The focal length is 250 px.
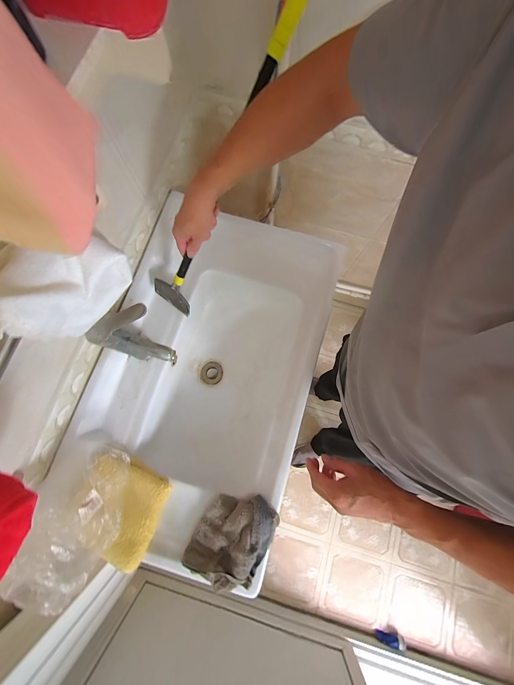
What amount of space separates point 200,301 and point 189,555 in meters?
0.56

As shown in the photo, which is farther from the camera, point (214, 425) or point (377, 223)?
point (377, 223)

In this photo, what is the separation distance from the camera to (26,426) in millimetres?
425

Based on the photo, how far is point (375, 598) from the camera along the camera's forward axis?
1.18 meters

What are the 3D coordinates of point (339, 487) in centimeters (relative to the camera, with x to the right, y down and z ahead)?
(12.4, 21.9, 38.0)

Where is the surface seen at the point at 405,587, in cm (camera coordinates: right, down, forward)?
(69.9, 115.2, 119.2)

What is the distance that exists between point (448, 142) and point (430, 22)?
0.10m

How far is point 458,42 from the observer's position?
19.8cm

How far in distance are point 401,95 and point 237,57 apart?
0.57m

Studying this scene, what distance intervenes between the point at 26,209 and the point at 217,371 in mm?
572

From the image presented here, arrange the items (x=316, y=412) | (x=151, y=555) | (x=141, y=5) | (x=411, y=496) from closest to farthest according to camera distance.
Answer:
(x=141, y=5), (x=411, y=496), (x=151, y=555), (x=316, y=412)

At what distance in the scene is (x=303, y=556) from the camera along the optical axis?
1233mm

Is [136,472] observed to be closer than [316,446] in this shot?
Yes

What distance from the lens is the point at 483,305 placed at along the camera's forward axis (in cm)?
19.5

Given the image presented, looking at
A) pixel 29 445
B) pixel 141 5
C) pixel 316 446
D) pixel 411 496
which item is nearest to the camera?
pixel 141 5

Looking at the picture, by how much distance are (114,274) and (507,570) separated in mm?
565

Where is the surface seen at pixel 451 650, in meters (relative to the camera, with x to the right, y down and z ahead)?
(0.868, 1.370, 1.128)

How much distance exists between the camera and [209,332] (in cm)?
72.4

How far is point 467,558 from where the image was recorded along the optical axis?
296mm

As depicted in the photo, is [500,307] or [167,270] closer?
[500,307]

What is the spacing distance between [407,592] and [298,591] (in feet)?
1.67

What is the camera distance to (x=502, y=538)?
0.976 feet

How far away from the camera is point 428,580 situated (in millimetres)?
1201
